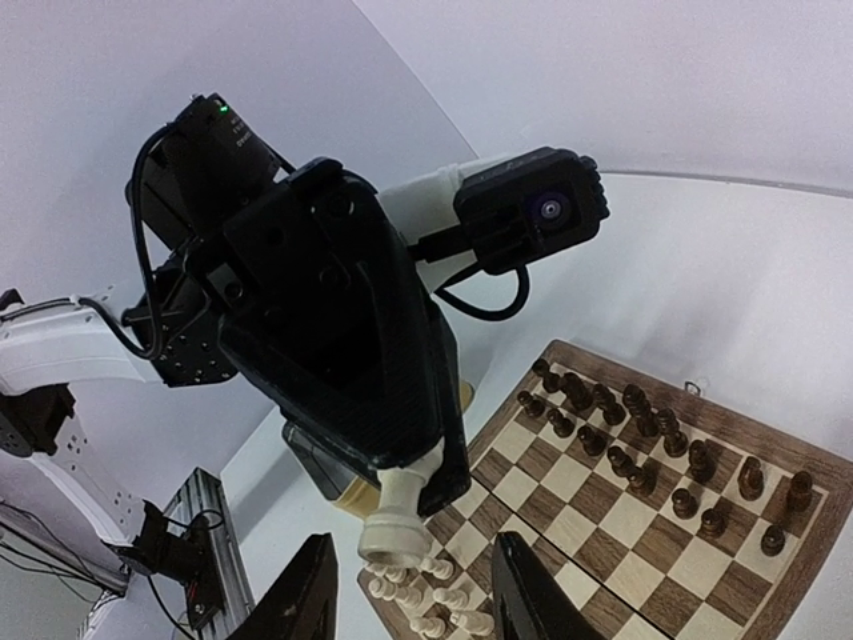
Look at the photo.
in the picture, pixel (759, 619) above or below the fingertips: below
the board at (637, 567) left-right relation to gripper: right
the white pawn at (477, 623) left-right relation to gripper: right
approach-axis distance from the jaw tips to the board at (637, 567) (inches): 3
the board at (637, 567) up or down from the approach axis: down
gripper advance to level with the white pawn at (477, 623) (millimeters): 88
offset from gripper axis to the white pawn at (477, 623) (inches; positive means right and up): (2, -9)
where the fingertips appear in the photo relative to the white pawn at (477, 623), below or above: above
